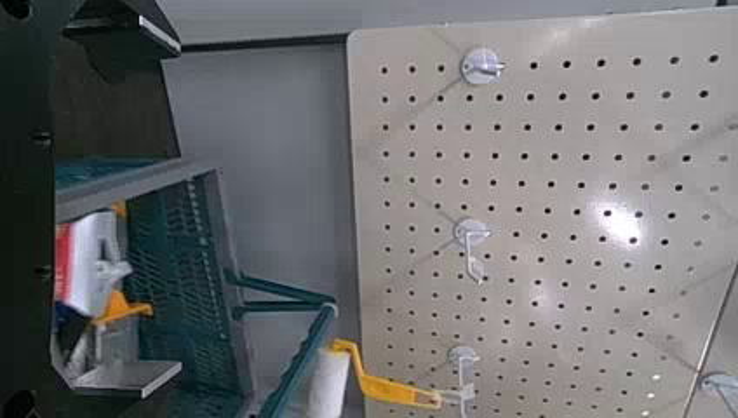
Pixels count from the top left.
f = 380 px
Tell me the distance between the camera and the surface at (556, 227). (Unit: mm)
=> 401 mm
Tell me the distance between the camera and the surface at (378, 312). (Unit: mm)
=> 491 mm
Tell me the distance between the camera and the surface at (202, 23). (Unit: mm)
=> 445 mm
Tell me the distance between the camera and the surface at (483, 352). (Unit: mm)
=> 477 mm
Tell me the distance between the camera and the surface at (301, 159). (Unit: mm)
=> 477 mm
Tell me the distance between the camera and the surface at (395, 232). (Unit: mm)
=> 446 mm
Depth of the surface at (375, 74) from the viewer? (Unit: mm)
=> 391 mm
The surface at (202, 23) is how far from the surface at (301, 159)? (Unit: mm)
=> 196 mm
